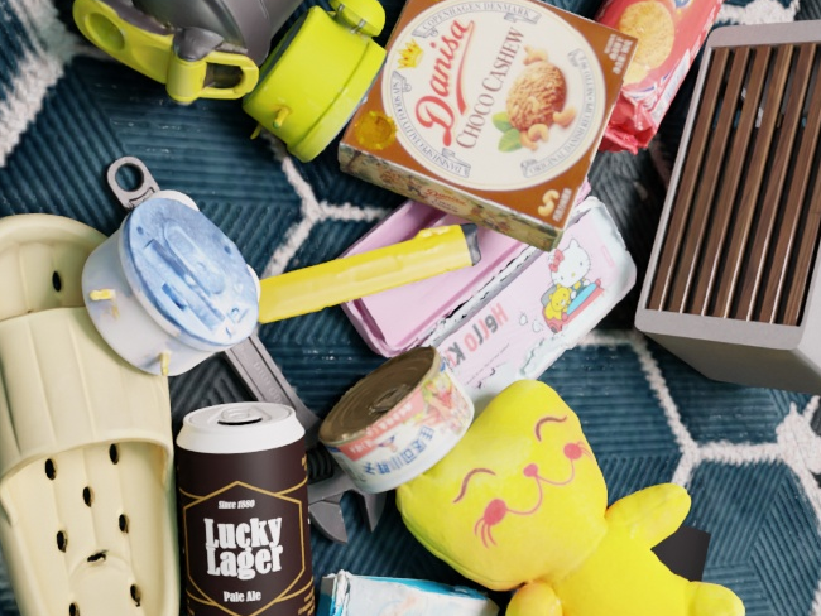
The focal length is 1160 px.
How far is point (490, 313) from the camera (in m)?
0.74
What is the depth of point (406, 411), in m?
0.65
